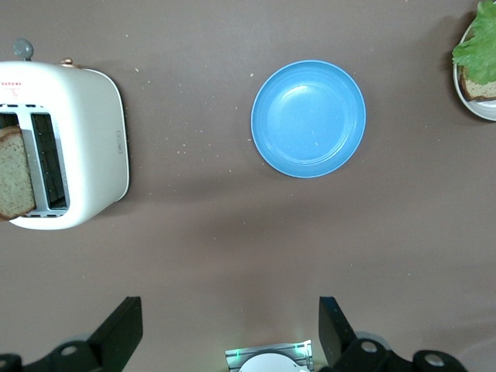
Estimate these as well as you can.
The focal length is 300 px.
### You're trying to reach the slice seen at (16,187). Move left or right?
My answer: left.

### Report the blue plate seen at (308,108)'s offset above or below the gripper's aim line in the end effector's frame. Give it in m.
Move 0.172m up.

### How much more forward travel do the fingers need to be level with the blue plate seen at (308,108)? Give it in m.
Around 0.380m to go.

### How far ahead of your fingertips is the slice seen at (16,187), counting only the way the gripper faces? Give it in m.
About 0.215m along the axis.

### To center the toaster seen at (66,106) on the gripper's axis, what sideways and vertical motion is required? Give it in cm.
Go 22.0cm to the left and 14.7cm up.

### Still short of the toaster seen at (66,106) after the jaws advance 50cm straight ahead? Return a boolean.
false

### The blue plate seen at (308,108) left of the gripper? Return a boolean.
false

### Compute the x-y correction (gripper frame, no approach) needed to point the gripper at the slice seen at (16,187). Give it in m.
Move the gripper 0.285m to the left and 0.045m up.

